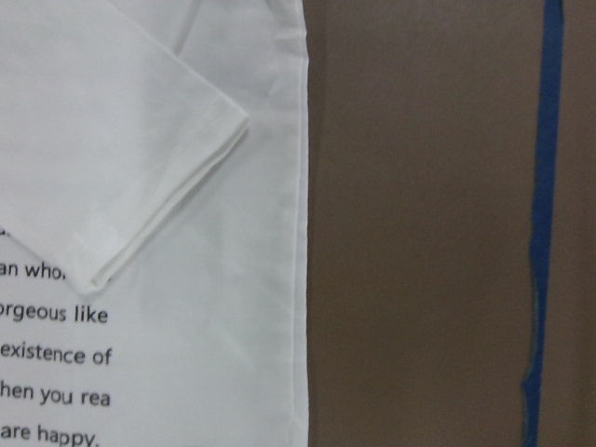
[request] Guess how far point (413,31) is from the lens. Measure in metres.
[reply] 0.221 metres.
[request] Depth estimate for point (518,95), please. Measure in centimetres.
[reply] 21.5 centimetres.
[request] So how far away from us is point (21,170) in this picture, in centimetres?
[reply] 23.8 centimetres.
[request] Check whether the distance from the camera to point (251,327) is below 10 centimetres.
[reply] No.
